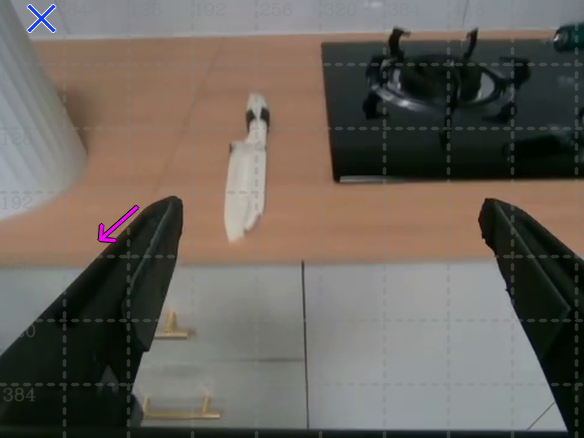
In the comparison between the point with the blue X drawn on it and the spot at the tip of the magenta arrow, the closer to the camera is the spot at the tip of the magenta arrow.
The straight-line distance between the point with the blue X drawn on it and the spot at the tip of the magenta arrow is 22.4 inches.
